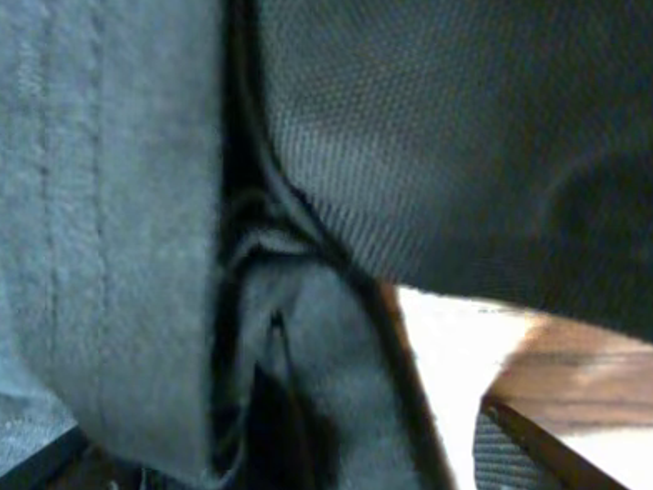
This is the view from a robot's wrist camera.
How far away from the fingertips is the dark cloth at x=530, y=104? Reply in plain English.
Distance from the claw tips to the dark cloth at x=530, y=104 is estimated at 6.5 cm.
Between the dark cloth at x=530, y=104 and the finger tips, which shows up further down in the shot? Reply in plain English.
The finger tips are further down in the shot.
